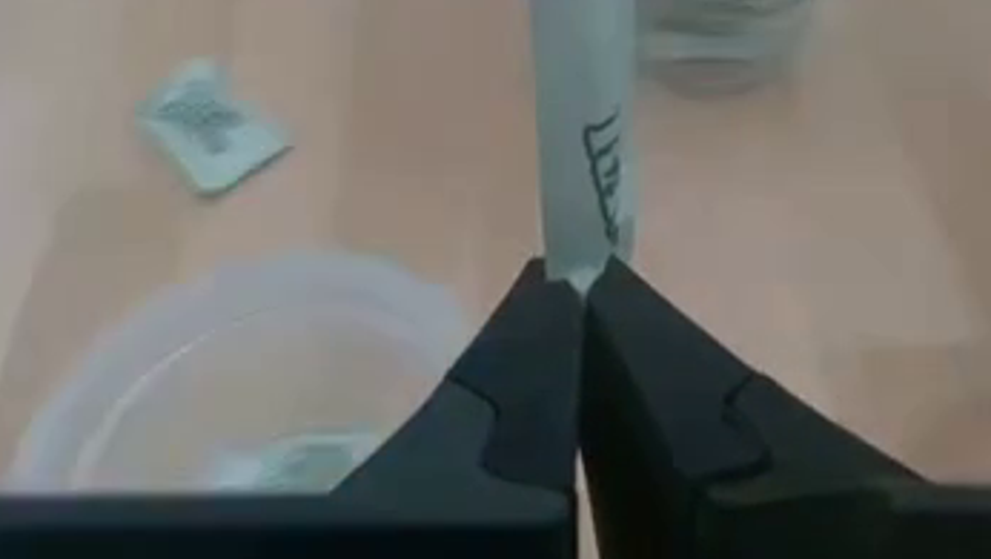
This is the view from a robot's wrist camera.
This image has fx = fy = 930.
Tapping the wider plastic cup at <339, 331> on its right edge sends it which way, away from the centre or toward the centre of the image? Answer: away from the centre
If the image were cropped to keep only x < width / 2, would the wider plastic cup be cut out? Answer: no
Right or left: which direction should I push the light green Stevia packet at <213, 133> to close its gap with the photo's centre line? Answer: right
